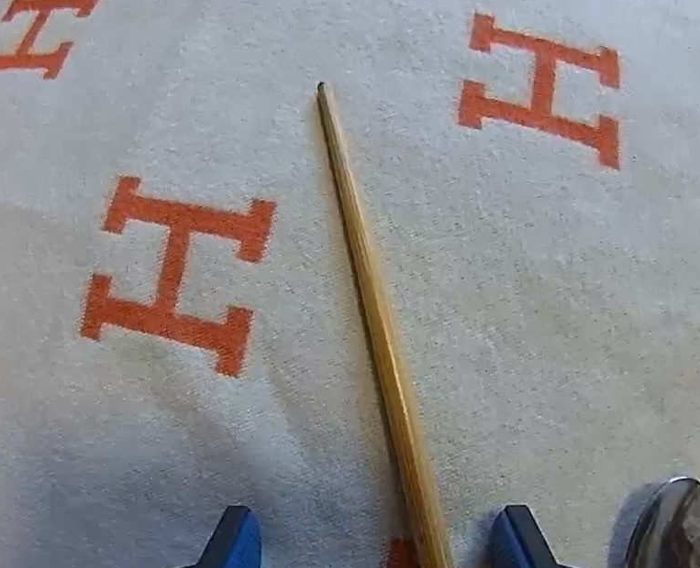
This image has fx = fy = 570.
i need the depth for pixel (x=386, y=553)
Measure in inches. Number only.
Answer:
4.4
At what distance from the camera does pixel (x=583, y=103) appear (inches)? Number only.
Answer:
5.5
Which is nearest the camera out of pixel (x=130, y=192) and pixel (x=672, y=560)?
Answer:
pixel (x=672, y=560)
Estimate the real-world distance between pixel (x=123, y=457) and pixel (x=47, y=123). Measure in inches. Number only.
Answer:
4.0
